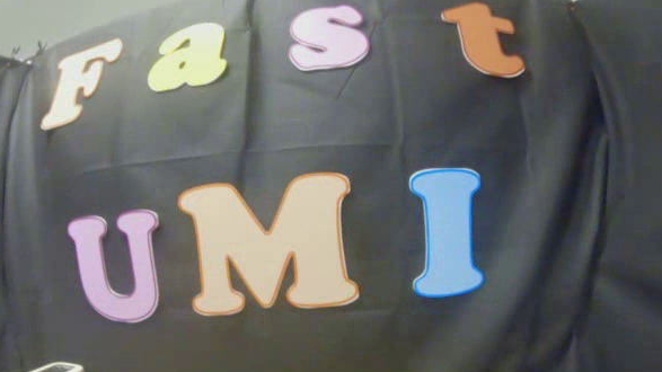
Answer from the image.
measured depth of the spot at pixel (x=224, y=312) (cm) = 71.2
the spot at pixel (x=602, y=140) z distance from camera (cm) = 68.6
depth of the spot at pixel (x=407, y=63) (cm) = 76.1
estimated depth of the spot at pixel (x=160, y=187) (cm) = 75.4
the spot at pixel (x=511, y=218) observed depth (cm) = 70.7
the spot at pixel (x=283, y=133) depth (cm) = 75.5
